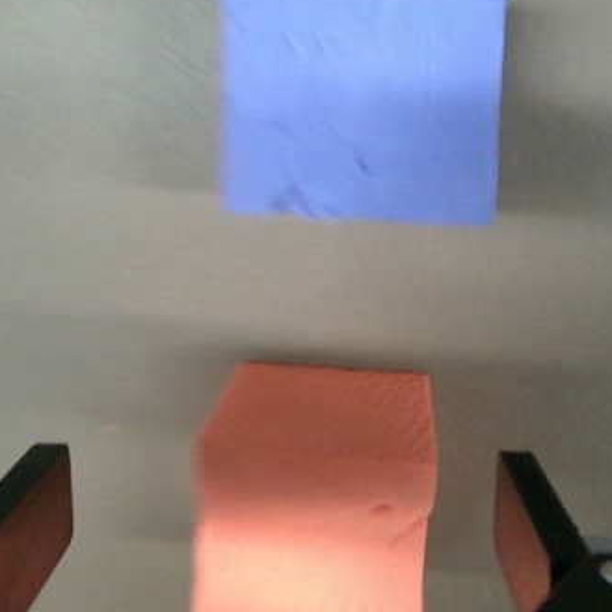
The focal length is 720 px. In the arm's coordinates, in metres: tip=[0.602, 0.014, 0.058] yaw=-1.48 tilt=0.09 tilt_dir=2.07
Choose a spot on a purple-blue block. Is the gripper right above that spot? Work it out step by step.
Purple-blue block: pixel (361, 80)
Going straight down, the gripper lands at: (297, 445)
Error right in the picture ≈ 0.018 m
Error up in the picture ≈ 0.092 m
Picture right, in the arm's axes = (cos(yaw), sin(yaw)) = (cos(-1.48), sin(-1.48)) = (0.091, -0.996)
Picture up, in the arm's axes = (-sin(yaw), cos(yaw)) = (0.996, 0.091)
Move = error right × picture right + error up × picture up = 0.018 × (0.091, -0.996) + 0.092 × (0.996, 0.091) = (0.093, -0.010) m
New position = tip + move = (0.602, 0.014) + (0.093, -0.010) = (0.695, 0.004) m
Distance to move = √(0.093² + (-0.010)²) = 0.094 m
Lined up (within 0.02 m)? 0.094 ≥ 0.02, so no
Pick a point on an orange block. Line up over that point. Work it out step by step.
Orange block: pixel (315, 510)
Going straight down, the gripper lands at: (297, 445)
Error right in the picture ≈ 0.005 m
Error up in the picture ≈ -0.013 m
Picture right, in the arm's axes = (cos(yaw), sin(yaw)) = (cos(-1.48), sin(-1.48)) = (0.091, -0.996)
Picture up, in the arm's axes = (-sin(yaw), cos(yaw)) = (0.996, 0.091)
Move = error right × picture right + error up × picture up = 0.005 × (0.091, -0.996) + (-0.013) × (0.996, 0.091) = (-0.012, -0.006) m
New position = tip + move = (0.602, 0.014) + (-0.012, -0.006) = (0.590, 0.008) m
Distance to move = √((-0.012)² + (-0.006)²) = 0.013 m
Already lined up (within 0.02 m)? 0.013 < 0.02, so yes
